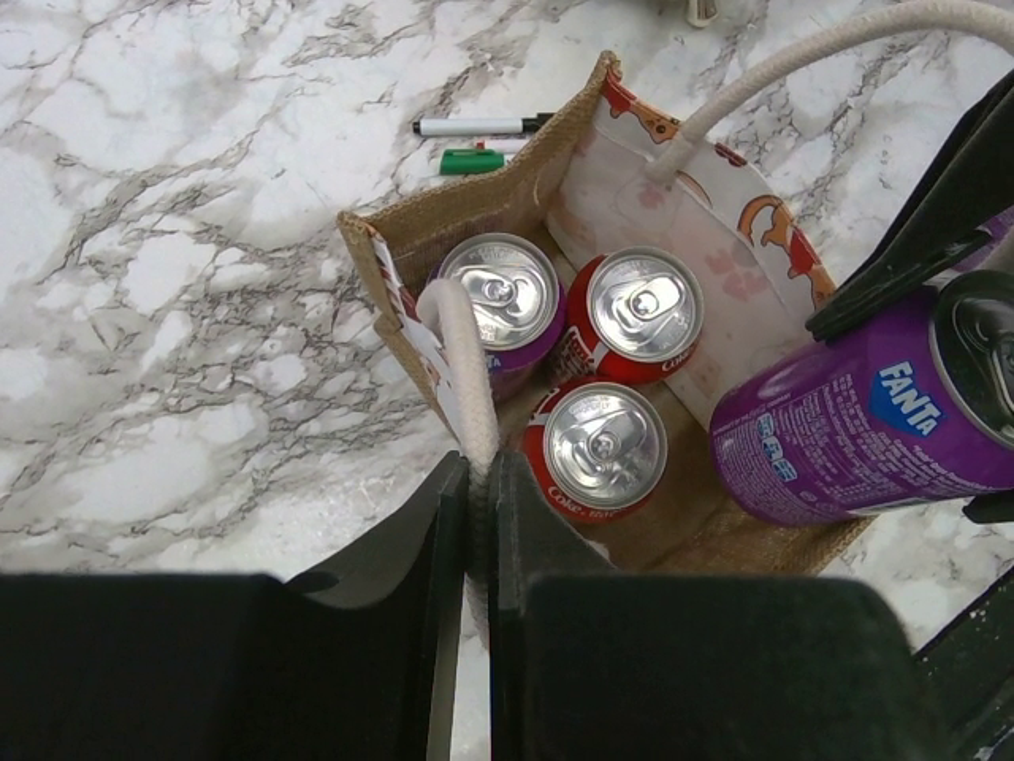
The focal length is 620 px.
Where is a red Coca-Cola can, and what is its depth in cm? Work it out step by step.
Pixel: (636, 302)
Endpoints: (567, 313), (702, 316)
Apparent size = √((702 - 567)² + (316 - 313)²) = 135 px
Physical size ≈ 6.1 cm
Distance = focal length · physical size / apparent size = 620 · 6.1 / 135 = 28.0 cm
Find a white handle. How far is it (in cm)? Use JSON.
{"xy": [780, 64], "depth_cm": 23.2}
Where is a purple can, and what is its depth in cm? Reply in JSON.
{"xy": [884, 419], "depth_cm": 17.1}
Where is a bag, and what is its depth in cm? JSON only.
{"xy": [613, 175], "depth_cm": 29.9}
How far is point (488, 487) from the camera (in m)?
0.123
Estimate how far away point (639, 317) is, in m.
0.275
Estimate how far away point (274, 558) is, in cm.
35.0
